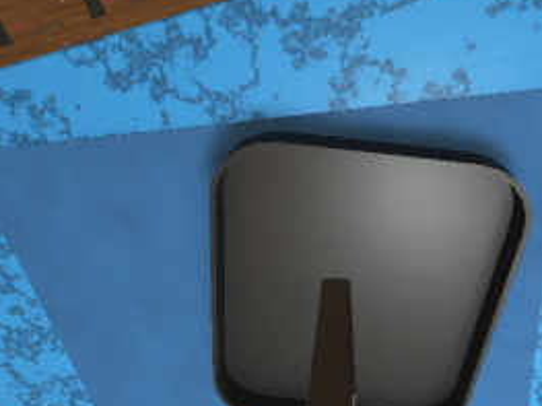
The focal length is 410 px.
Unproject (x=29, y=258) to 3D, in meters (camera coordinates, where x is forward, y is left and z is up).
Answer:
(0.410, 0.215, -0.049)

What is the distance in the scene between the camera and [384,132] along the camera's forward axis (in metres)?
0.295

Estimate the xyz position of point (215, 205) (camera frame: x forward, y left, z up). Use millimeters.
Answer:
(318, 39, 0)

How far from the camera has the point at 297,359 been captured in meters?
0.412

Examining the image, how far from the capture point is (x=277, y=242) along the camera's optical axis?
35.3 centimetres

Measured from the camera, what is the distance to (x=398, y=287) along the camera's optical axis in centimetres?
35.3

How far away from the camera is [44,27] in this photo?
0.970 meters

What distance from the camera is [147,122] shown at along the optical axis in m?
0.328

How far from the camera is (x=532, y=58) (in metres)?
0.253

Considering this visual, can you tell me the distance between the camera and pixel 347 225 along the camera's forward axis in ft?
1.094
